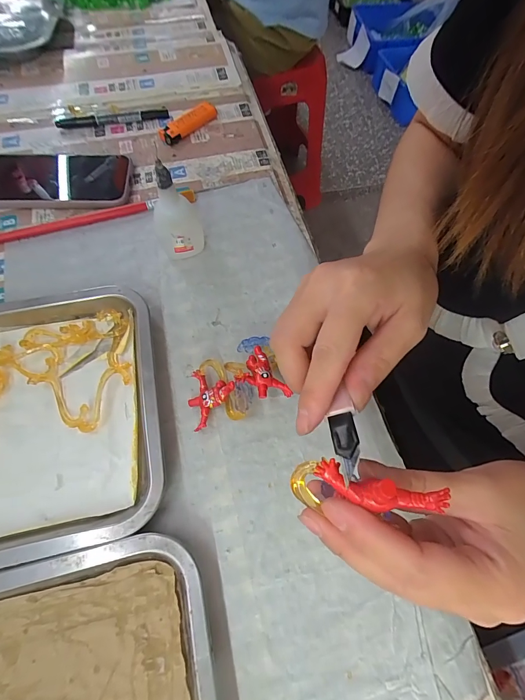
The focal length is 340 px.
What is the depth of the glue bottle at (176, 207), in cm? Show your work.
Endpoints: (156, 150), (199, 253)
Actual size ≈ 10.4 cm
Size in pixels = √((199 - 156)² + (253 - 150)²) = 112 px
Depth = focal length · actual size / size in pixels = 340 · 10.4 / 112 = 31.6 cm
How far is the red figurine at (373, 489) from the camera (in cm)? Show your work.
Endpoints: (313, 472), (448, 508)
Actual size ≈ 5.3 cm
Size in pixels = √((448 - 313)² + (508 - 472)²) = 140 px
Depth = focal length · actual size / size in pixels = 340 · 5.3 / 140 = 12.9 cm
